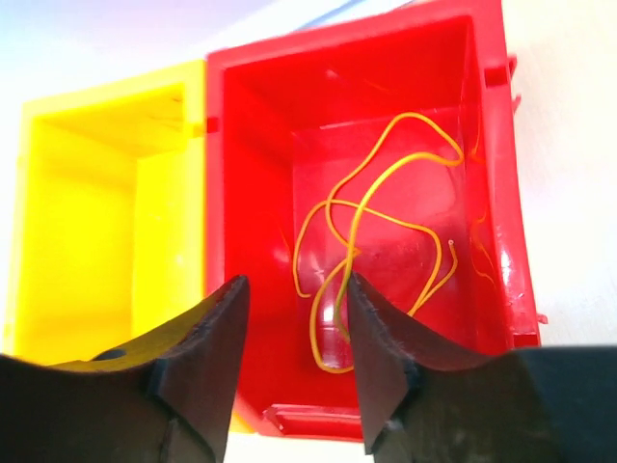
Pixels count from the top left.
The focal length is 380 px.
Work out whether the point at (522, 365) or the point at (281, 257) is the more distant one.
point at (281, 257)

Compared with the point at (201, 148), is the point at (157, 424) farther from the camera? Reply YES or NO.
NO

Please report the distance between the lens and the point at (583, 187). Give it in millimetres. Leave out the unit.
187

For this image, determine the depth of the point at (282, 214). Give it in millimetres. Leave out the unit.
218

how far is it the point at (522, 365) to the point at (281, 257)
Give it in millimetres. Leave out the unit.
181

